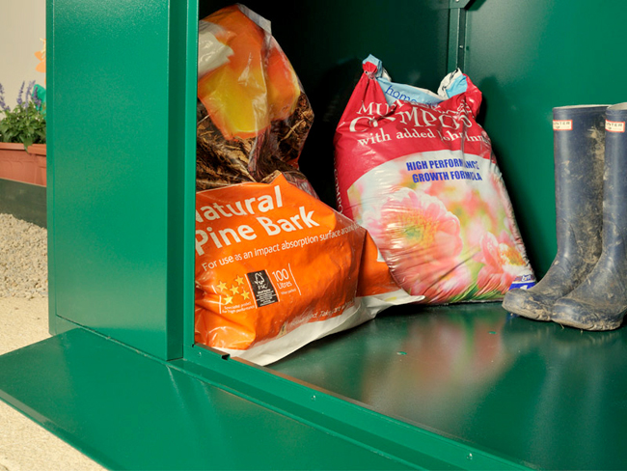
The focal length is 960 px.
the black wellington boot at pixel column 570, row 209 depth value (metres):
1.9
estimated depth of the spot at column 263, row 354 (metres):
1.6
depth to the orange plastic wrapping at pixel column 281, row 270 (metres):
1.7
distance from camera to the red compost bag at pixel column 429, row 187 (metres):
2.0
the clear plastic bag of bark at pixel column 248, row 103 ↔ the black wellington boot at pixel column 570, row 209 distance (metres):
0.7
